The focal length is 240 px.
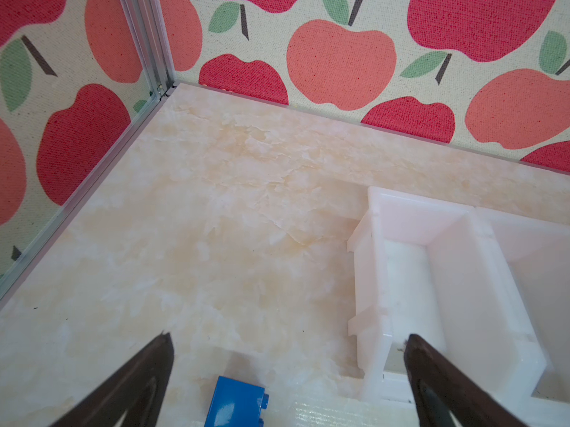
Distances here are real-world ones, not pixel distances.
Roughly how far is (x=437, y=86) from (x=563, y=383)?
412 mm

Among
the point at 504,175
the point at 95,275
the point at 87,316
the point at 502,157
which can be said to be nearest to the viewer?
the point at 87,316

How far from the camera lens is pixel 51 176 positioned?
1.039ft

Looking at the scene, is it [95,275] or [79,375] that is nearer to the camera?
[79,375]

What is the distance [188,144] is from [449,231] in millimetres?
374

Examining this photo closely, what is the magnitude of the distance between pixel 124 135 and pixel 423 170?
52.2 centimetres

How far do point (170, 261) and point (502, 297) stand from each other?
0.326 m

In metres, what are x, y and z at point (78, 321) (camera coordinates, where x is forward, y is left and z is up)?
(0.230, 0.195, -0.095)

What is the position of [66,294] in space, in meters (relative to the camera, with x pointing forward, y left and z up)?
(0.241, 0.217, -0.075)

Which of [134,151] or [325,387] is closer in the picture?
[325,387]

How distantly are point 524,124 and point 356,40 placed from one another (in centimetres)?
35.0

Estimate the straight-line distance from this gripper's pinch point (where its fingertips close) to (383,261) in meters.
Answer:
0.150

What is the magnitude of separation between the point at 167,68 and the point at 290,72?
0.241 metres

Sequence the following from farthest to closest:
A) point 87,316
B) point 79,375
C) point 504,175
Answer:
point 504,175 → point 87,316 → point 79,375

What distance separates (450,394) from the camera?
7.0 centimetres

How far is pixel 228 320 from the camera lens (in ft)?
0.808

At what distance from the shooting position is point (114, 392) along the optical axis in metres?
0.066

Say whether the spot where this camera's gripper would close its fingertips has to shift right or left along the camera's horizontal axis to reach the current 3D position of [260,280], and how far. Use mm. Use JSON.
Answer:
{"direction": "left", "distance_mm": 27}

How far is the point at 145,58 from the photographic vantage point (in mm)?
437

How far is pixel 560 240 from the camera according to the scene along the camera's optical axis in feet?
0.881

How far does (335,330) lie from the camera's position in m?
0.254

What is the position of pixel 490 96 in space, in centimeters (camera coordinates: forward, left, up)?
(41.1, -36.1, 19.3)

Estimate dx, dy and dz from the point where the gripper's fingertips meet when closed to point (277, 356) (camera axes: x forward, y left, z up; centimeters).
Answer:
(14.0, 0.8, -8.1)

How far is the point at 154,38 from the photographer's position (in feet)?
1.359

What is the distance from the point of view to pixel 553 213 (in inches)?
15.16

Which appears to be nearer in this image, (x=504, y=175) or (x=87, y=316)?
(x=87, y=316)

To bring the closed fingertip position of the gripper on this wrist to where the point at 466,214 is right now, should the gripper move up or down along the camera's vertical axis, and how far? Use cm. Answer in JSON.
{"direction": "up", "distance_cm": 4.8}
